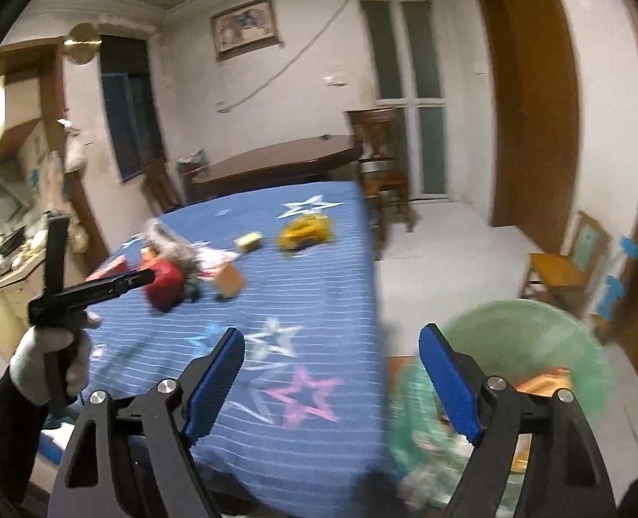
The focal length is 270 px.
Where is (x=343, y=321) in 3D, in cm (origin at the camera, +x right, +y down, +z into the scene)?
(2.9, 7.3, 30.6)

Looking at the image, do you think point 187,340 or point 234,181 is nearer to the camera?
point 187,340

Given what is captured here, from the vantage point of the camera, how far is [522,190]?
1489mm

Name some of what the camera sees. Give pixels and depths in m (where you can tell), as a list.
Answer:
- dark wooden table (277, 158)
- small wooden chair (565, 267)
- green-lined trash bin (530, 357): 0.257 m

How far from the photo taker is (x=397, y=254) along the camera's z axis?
167.8 cm

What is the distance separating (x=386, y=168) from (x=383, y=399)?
7.128ft

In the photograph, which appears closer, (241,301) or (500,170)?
(241,301)

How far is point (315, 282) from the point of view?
0.380 metres

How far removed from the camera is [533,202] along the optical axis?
4.491 ft

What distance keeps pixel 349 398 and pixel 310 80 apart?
7.495 ft

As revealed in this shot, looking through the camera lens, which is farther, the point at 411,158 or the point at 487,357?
the point at 411,158

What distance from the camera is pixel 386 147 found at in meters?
2.028

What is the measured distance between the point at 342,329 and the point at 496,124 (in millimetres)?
1906

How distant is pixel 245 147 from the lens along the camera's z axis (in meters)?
2.178

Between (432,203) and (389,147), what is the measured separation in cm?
69.0

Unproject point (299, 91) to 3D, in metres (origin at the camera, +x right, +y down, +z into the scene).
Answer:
(-0.175, -1.386, 1.907)

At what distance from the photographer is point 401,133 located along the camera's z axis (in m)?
2.069

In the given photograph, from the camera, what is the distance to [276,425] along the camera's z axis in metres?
0.203
